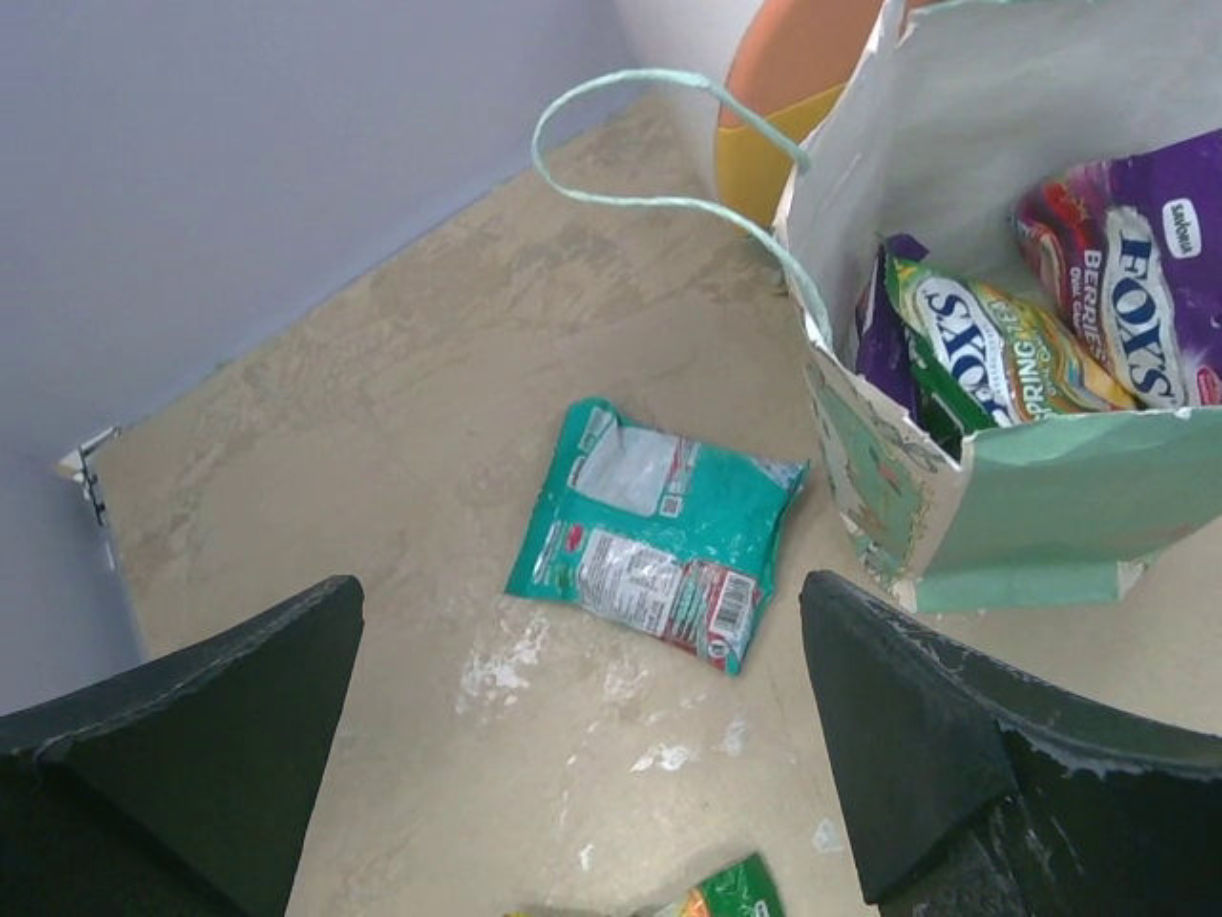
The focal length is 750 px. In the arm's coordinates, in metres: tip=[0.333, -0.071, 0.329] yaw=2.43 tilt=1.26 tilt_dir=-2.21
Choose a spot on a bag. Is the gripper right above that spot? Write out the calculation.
Bag: pixel (995, 96)
Going straight down, the gripper lands at: (726, 725)
Error right in the image ≈ 0.148 m
Error up in the image ≈ 0.231 m
Image right, in the arm's axes = (cos(yaw), sin(yaw)) = (cos(2.43), sin(2.43)) = (-0.757, 0.653)
Image up, in the arm's axes = (-sin(yaw), cos(yaw)) = (-0.653, -0.757)
Move = error right * image right + error up * image up = 0.148 * (-0.757, 0.653) + 0.231 * (-0.653, -0.757) = (-0.263, -0.078) m
Target = tip + move = (0.333, -0.071) + (-0.263, -0.078) = (0.070, -0.149) m
Length of the move = sqrt((-0.263)^2 + (-0.078)^2) = 0.274 m
Lined up (within 0.02 m)? 0.274 >= 0.02, so no
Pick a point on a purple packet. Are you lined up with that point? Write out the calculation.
Purple packet: pixel (1117, 234)
Going straight down, the gripper lands at: (726, 725)
Error right in the image ≈ 0.192 m
Error up in the image ≈ 0.177 m
Image right, in the arm's axes = (cos(yaw), sin(yaw)) = (cos(2.43), sin(2.43)) = (-0.757, 0.653)
Image up, in the arm's axes = (-sin(yaw), cos(yaw)) = (-0.653, -0.757)
Move = error right * image right + error up * image up = 0.192 * (-0.757, 0.653) + 0.177 * (-0.653, -0.757) = (-0.261, -0.009) m
Target = tip + move = (0.333, -0.071) + (-0.261, -0.009) = (0.072, -0.080) m
Length of the move = sqrt((-0.261)^2 + (-0.009)^2) = 0.261 m
Lined up (within 0.02 m)? 0.261 >= 0.02, so no
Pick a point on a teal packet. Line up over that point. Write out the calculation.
Teal packet: pixel (655, 526)
Going straight down, the gripper lands at: (726, 725)
Error right in the image ≈ -0.030 m
Error up in the image ≈ 0.109 m
Image right, in the arm's axes = (cos(yaw), sin(yaw)) = (cos(2.43), sin(2.43)) = (-0.757, 0.653)
Image up, in the arm's axes = (-sin(yaw), cos(yaw)) = (-0.653, -0.757)
Move = error right * image right + error up * image up = -0.030 * (-0.757, 0.653) + 0.109 * (-0.653, -0.757) = (-0.048, -0.102) m
Target = tip + move = (0.333, -0.071) + (-0.048, -0.102) = (0.285, -0.173) m
Length of the move = sqrt((-0.048)^2 + (-0.102)^2) = 0.113 m
Lined up before the move (within 0.02 m)? 0.113 >= 0.02, so no
